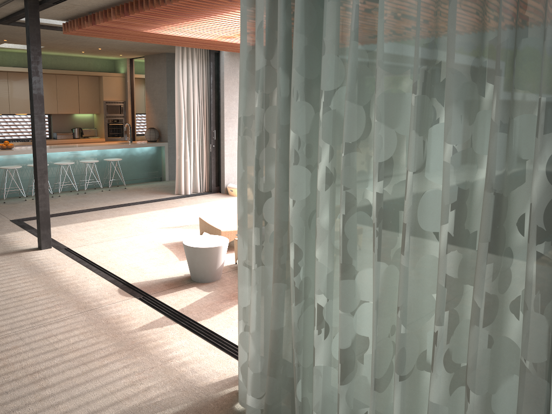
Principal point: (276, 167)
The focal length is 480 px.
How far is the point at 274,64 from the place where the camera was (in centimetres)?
251

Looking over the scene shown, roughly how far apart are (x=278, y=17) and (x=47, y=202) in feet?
15.1

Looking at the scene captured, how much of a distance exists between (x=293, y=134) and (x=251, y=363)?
1.29 meters

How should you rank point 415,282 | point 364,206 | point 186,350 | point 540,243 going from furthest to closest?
1. point 186,350
2. point 364,206
3. point 415,282
4. point 540,243

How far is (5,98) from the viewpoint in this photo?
10.7 metres

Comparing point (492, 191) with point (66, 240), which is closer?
point (492, 191)

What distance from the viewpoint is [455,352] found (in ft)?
6.02

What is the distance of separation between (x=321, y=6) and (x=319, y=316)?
1471 mm

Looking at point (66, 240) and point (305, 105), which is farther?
point (66, 240)

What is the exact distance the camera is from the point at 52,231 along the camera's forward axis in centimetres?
672

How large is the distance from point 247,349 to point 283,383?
283mm

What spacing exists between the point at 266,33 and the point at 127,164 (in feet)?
29.1

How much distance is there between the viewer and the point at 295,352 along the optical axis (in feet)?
7.76

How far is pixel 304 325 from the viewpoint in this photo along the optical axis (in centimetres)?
237

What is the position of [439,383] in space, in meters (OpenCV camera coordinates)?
(0.63, 0.83, 1.83)

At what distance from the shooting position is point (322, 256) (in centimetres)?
224

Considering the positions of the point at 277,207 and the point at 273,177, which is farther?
the point at 273,177

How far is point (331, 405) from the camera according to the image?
2342 mm

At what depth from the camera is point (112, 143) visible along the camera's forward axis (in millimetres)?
10802

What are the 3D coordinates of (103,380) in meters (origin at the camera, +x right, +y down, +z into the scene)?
(-1.10, 1.37, 3.06)

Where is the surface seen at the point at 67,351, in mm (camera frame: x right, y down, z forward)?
(-1493, 1323, 3413)

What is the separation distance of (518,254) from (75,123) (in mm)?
12202

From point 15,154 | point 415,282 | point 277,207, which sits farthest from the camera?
point 15,154
